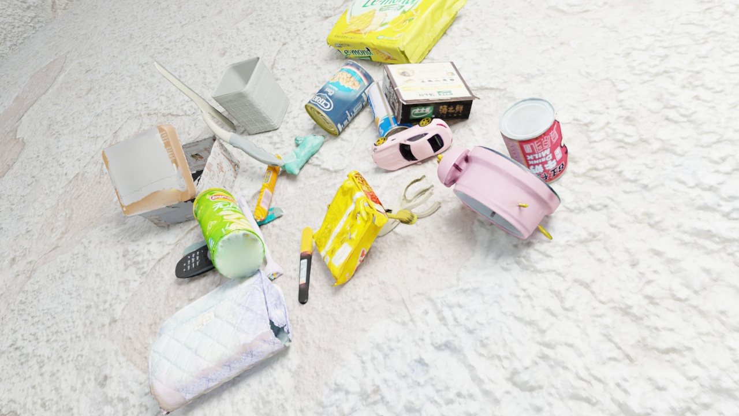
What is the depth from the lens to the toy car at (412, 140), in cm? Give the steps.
Edge pixels: (373, 161), (449, 128)
True size across the view ≈ 12.1 cm
Apparent size = √((449 − 373)² + (161 − 128)²) = 83 px
Focal length ≈ 530 px
Depth = focal length × true size / apparent size = 530 × 12.1 / 83 = 77.3 cm
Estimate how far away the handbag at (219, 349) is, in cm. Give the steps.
Edge pixels: (149, 376), (284, 298)
True size across the view ≈ 21.2 cm
Apparent size = √((284 − 149)² + (376 − 298)²) = 156 px
Depth = focal length × true size / apparent size = 530 × 21.2 / 156 = 72.0 cm
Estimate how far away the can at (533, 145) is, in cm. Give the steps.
Edge pixels: (518, 101), (551, 182)
True size across the view ≈ 10.6 cm
Apparent size = √((551 − 518)² + (182 − 101)²) = 87 px
Depth = focal length × true size / apparent size = 530 × 10.6 / 87 = 64.6 cm
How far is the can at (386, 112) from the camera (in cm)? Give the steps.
Edge pixels: (371, 84), (405, 129)
True size across the view ≈ 9.0 cm
Apparent size = √((405 − 371)² + (129 − 84)²) = 56 px
Depth = focal length × true size / apparent size = 530 × 9.0 / 56 = 85.2 cm
